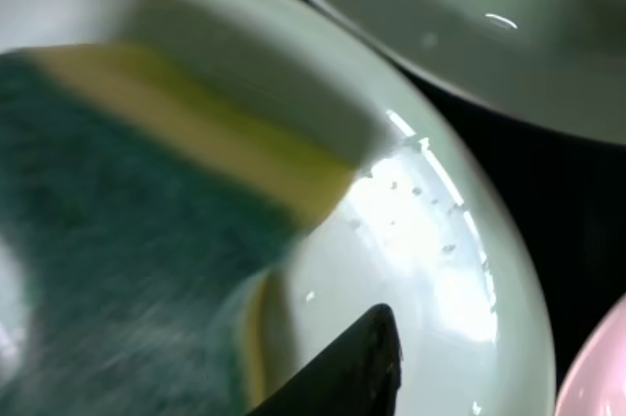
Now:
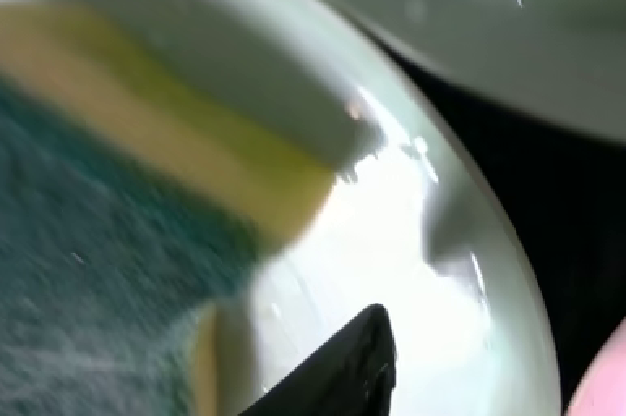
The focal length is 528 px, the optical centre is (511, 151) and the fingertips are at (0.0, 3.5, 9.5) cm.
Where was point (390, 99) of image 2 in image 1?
[400, 106]
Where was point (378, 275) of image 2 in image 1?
[395, 254]
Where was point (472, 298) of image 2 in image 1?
[481, 272]
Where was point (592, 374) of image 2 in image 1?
[586, 350]
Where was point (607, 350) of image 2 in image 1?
[600, 329]
